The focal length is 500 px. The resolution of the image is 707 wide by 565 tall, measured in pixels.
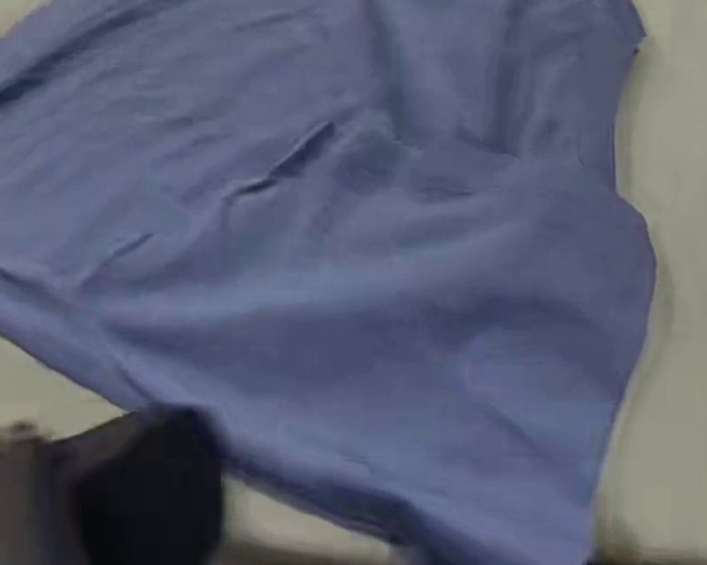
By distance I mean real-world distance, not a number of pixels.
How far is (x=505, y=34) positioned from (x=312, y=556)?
0.282m

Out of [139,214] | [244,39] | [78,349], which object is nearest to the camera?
[78,349]

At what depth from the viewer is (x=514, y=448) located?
0.153 m

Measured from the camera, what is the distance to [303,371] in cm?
18.4

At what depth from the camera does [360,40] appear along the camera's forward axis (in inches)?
11.30

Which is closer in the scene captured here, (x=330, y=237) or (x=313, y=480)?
(x=313, y=480)

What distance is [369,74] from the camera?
0.868 feet

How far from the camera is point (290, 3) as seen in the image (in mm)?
343

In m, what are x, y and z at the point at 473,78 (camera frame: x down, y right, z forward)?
(-0.109, 0.061, 0.245)

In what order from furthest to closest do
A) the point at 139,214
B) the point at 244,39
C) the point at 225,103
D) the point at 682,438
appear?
the point at 244,39 → the point at 225,103 → the point at 139,214 → the point at 682,438

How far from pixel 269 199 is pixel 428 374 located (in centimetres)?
10.6

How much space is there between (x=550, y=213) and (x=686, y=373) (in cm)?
8.2

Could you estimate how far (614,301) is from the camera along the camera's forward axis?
0.546 feet

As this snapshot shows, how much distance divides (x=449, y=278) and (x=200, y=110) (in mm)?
193

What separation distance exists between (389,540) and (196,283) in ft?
0.411

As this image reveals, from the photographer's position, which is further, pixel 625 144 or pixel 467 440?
pixel 625 144

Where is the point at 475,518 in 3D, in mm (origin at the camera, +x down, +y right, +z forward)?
(73, 32, 140)

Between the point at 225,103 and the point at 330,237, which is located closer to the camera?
the point at 330,237

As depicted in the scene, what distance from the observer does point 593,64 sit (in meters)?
0.236

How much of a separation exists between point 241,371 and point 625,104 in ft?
0.751

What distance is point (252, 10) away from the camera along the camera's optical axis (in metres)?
0.345

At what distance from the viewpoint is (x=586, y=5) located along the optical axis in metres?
0.264

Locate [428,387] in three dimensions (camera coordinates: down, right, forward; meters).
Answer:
(0.037, 0.025, 0.172)
